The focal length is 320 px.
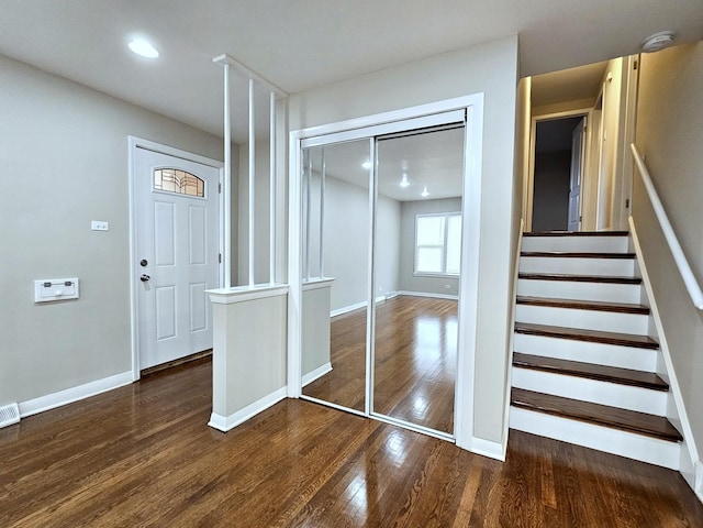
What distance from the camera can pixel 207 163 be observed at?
142 inches

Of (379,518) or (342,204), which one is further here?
(342,204)

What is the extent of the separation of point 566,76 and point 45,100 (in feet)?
16.5

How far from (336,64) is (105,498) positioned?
2.79 meters

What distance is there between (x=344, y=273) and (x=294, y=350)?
31.2 inches

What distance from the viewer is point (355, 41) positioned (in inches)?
76.6

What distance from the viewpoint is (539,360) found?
239 cm

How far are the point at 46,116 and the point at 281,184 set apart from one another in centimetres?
173

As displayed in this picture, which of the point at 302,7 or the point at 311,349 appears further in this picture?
the point at 311,349

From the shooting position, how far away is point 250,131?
7.81ft

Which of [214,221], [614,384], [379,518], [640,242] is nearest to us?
[379,518]

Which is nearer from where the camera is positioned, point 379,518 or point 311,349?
point 379,518

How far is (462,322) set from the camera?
2.03 metres

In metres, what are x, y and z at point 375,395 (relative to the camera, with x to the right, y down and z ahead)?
(0.19, 1.08, 2.65)

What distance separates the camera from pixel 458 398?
6.73ft

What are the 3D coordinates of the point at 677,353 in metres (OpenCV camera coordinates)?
(1.95, 0.54, 1.94)

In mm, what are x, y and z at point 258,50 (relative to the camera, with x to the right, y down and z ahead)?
(-593, -1365, 2068)

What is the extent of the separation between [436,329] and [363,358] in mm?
1286

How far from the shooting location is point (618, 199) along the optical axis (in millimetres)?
3449

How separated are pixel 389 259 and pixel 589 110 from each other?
375 centimetres

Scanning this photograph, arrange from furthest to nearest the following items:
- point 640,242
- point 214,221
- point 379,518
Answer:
point 214,221, point 640,242, point 379,518

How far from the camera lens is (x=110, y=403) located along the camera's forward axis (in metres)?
2.53

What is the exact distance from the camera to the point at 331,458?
1.90 meters
